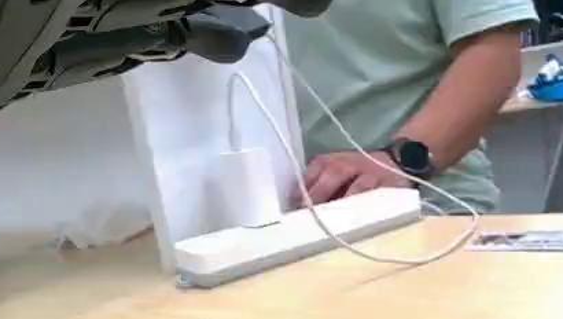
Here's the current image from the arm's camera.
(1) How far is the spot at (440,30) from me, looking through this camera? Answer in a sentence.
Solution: The spot at (440,30) sits about 72.5 centimeters away.
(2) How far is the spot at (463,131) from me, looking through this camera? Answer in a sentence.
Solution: It's about 67.6 centimeters away.
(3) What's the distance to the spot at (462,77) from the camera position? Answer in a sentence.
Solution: I'd say 68.6 centimeters.
